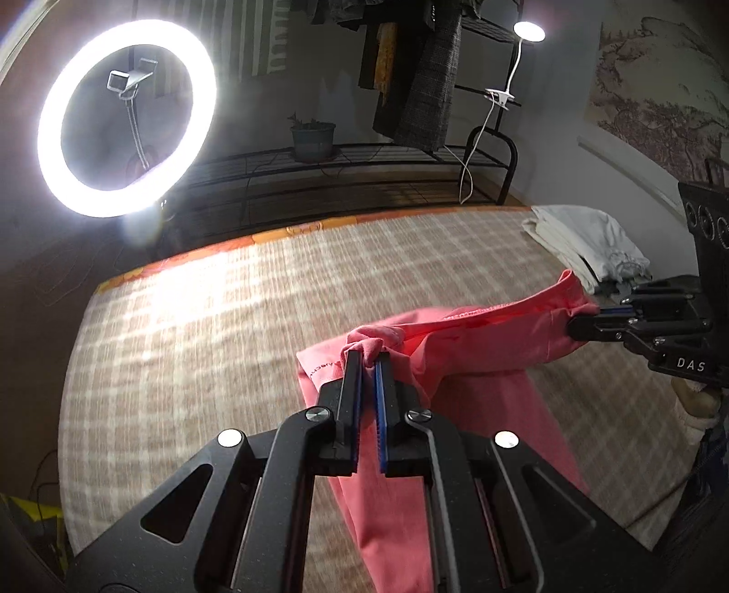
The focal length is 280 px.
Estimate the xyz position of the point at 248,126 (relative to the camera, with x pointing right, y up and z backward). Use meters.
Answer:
(-0.491, 0.696, -0.977)

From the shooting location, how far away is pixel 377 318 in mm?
291

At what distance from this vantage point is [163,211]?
32.3 centimetres

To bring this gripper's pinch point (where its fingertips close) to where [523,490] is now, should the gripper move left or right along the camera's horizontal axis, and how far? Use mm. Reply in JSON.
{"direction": "right", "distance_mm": 37}

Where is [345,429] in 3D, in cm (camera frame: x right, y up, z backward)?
(-0.6, -4.1, -7.7)

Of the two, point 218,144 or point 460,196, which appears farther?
point 460,196

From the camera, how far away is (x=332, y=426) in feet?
0.253

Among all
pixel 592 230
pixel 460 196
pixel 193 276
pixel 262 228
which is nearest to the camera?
pixel 193 276

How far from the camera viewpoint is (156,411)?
0.191 m

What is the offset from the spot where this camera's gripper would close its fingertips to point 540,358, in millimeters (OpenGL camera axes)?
(129, -15, -43)

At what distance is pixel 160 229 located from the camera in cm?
33.1

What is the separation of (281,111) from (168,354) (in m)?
1.128

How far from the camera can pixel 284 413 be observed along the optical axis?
21.1 cm

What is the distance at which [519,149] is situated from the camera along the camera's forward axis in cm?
127.2

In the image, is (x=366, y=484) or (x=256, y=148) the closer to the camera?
(x=366, y=484)

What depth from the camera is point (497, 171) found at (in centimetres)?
141.4

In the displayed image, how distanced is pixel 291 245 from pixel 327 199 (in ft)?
2.538

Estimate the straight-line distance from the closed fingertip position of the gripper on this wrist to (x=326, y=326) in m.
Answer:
0.152

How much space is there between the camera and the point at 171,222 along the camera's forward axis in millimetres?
339

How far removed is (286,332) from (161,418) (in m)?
0.155

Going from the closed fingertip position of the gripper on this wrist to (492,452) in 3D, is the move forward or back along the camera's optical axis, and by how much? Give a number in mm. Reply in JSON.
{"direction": "back", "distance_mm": 70}

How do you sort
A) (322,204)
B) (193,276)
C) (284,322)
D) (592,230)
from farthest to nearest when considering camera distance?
(322,204)
(592,230)
(193,276)
(284,322)

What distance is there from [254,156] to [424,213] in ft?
2.445

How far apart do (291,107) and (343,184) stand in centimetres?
42.4

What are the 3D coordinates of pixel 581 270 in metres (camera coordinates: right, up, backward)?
(0.348, 0.033, -0.354)

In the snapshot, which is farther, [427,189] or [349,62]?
[427,189]

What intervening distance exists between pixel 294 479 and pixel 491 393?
0.704 feet
